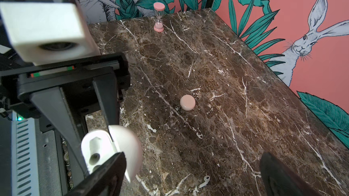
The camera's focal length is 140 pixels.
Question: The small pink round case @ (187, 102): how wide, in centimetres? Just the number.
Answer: 4.9

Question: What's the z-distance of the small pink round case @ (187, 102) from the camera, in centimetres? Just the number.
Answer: 42.1

